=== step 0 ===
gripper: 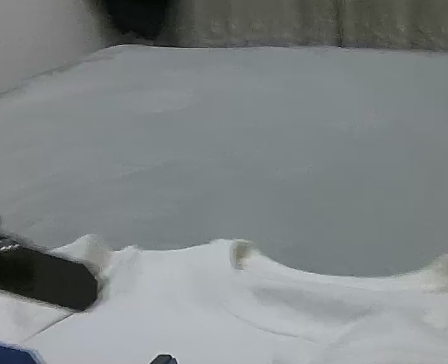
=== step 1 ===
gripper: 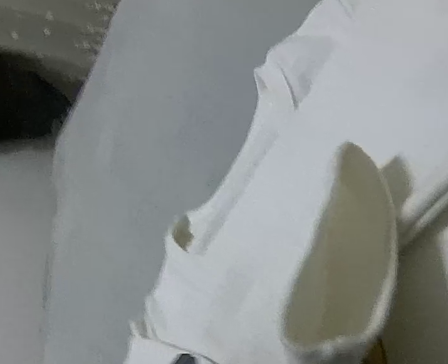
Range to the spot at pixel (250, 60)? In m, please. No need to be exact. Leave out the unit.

0.4

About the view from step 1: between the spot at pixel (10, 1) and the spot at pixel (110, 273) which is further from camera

spot at pixel (10, 1)

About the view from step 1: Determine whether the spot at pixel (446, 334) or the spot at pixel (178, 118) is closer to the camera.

spot at pixel (446, 334)

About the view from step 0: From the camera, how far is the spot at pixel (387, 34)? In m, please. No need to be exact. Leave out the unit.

2.1

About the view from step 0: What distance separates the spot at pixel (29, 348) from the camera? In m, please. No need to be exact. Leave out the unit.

0.2

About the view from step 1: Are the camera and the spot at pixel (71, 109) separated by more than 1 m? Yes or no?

yes

